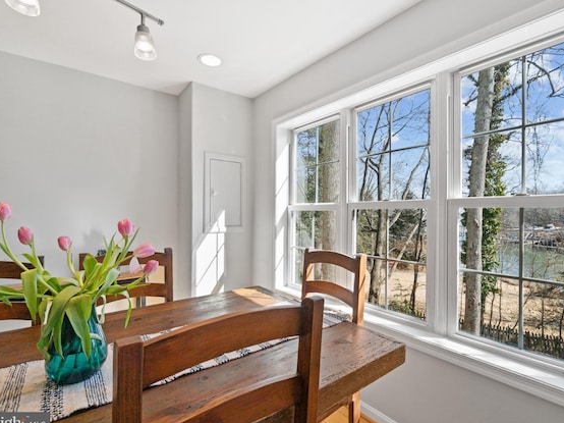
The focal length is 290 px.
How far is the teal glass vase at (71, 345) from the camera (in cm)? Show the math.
Opposite edges: (65, 315), (65, 385)
True span ≈ 19.7 cm
Span in the image = 385 − 315 = 70 px
Distance = focal length × true span / span in the image = 290 × 19.7 / 70 = 81.6 cm
